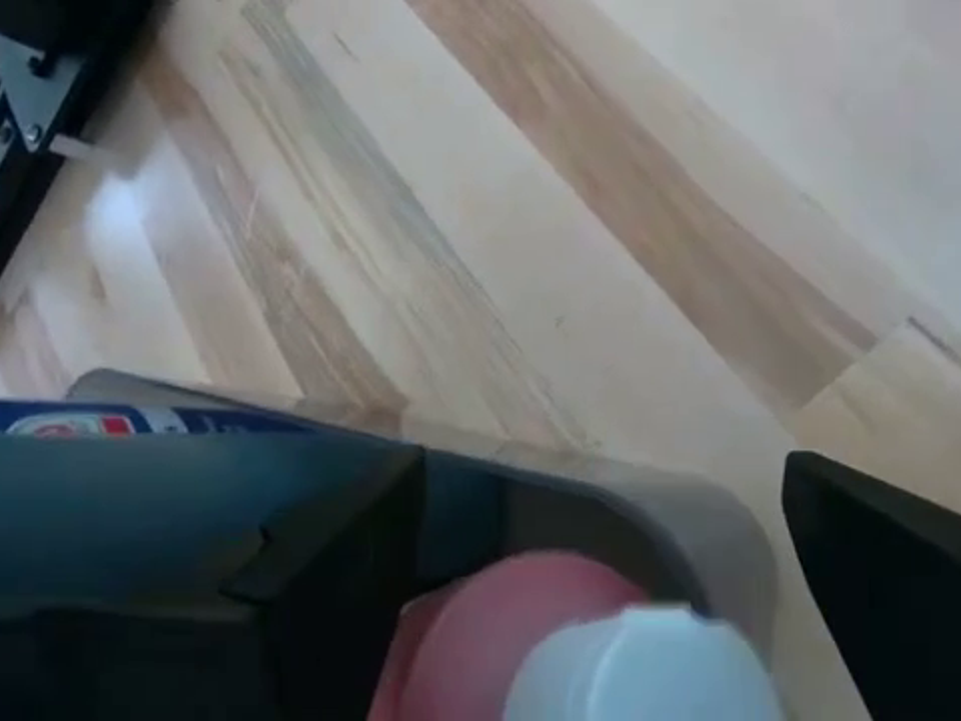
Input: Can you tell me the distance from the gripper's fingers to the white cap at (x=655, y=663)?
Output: My estimate: 40 millimetres.
